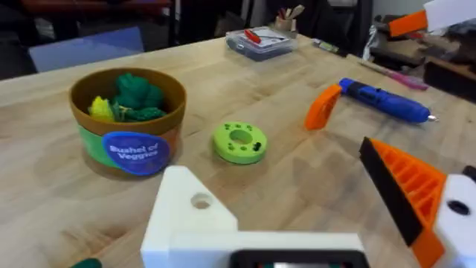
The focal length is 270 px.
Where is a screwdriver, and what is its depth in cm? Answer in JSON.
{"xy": [394, 104], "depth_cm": 60.5}
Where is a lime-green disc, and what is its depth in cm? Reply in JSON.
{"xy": [240, 141], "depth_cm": 45.2}
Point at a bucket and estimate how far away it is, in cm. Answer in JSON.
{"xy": [129, 148], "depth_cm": 31.0}
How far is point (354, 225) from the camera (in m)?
0.356
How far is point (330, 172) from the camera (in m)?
0.433
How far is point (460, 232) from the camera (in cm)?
9.7
